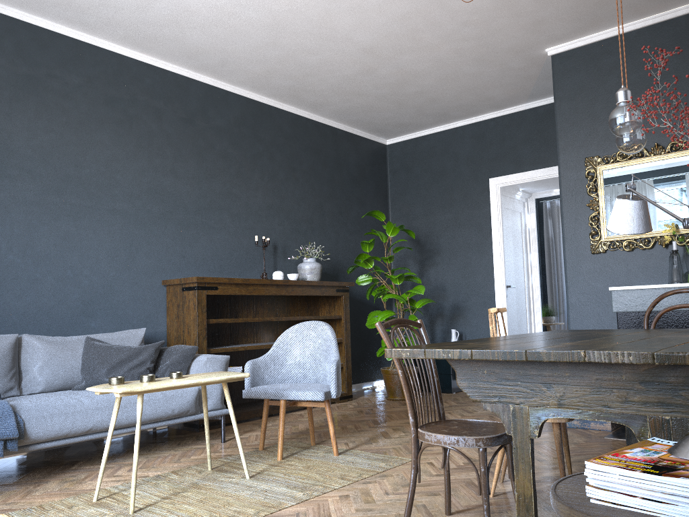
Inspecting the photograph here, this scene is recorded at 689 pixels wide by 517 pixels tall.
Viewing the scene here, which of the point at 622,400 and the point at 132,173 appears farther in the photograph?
the point at 132,173

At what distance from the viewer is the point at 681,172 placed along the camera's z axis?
4316 mm

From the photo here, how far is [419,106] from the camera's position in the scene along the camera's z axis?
6243mm

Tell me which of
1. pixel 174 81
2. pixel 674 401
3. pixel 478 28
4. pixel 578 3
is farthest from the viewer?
pixel 174 81

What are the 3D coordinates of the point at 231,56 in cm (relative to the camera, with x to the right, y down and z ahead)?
(-93, -174, 493)

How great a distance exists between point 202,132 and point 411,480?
392 cm

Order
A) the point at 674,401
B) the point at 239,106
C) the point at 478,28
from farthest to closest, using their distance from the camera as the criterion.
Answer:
the point at 239,106
the point at 478,28
the point at 674,401

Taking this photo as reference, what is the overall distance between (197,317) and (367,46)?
254 centimetres

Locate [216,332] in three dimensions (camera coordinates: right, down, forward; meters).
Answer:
(-1.10, 0.55, 5.15)

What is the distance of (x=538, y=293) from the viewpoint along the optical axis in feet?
23.3

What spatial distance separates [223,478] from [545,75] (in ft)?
14.8

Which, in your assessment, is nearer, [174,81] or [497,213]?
[174,81]

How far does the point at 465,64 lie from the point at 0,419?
4.39 meters

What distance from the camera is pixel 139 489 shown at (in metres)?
2.99

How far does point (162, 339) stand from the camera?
4.79 m

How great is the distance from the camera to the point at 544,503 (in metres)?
2.57

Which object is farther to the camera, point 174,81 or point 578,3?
point 174,81

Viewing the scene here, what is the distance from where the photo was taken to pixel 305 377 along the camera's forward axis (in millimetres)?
3905

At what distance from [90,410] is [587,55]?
14.6 ft

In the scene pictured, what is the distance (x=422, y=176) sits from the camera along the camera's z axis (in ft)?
23.3

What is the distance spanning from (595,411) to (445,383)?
15.0 ft

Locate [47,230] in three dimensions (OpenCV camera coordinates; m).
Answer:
(-2.07, -0.26, 4.15)

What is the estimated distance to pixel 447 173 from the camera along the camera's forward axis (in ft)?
22.6
